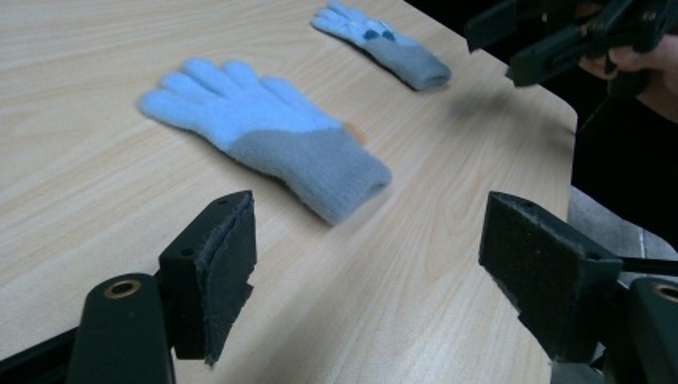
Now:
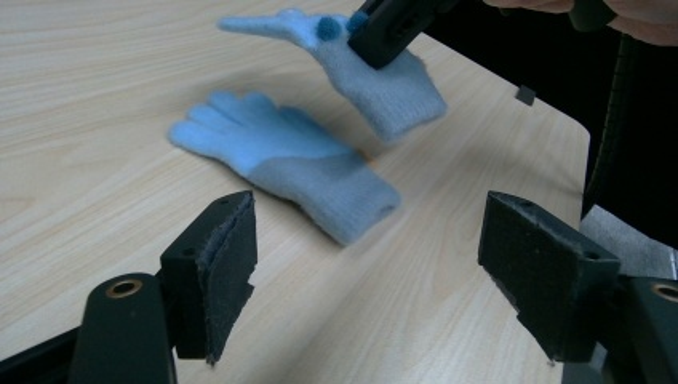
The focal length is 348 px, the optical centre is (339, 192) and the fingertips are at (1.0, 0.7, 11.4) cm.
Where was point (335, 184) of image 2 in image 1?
[324, 159]
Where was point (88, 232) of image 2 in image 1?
[47, 211]
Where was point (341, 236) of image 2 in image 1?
[329, 214]
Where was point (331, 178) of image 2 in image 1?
[319, 153]
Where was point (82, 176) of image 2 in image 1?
[38, 148]
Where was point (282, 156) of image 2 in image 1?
[266, 129]
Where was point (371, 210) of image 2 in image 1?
[361, 187]
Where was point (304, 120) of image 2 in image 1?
[290, 91]
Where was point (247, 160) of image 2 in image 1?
[227, 133]
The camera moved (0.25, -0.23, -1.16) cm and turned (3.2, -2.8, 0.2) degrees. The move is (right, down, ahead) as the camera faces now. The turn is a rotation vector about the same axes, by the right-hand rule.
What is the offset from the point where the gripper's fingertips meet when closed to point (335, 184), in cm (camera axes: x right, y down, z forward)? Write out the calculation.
Same point in image 1: (324, 159)
Lens distortion: small
With the camera's turn undone = (324, 159) rotated by (-3.2, 2.8, -0.2) degrees = (341, 179)
Disparity in x = 341 - 335 = 6 px, too small to triangulate
Depth by eye ≈ 18.6 cm
Right of the camera = (x - centre x) × depth / focal length = (335 - 339) × 18.6 / 348 = -0.2 cm
Down from the camera = (y - centre y) × depth / focal length = (184 - 192) × 18.6 / 348 = -0.4 cm
Offset = (right, down, depth) - fingertips = (-0.2, -0.4, 18.6) - (1.0, 0.7, 11.4) = (-1.2, -1.1, 7.2) cm
Between the fingers? no
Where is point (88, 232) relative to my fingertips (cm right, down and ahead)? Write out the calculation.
Same point in image 1: (47, 211)
Lens distortion: small
With the camera's turn undone = (47, 211) rotated by (-3.2, 2.8, -0.2) degrees = (74, 230)
Disparity in x = 74 - 88 = -14 px
Pixels from centre = 74 - 339 = -265 px
Depth = (focal length × move right - pixels from centre × move ahead) / disparity = (348 × 0.25 - (-265) × (-1.16)) / (-14) = (87 - 307.4) / (-14) = -220.4 / (-14) = 15.7 cm
Right of the camera = (x - centre x) × depth / focal length = (88 - 339) × 15.7 / 348 = -11.3 cm
Down from the camera = (y - centre y) × depth / focal length = (232 - 192) × 15.7 / 348 = 1.8 cm
Offset = (right, down, depth) - fingertips = (-11.3, 1.8, 15.7) - (1.0, 0.7, 11.4) = (-12.3, 1.1, 4.3) cm
Between the fingers? no
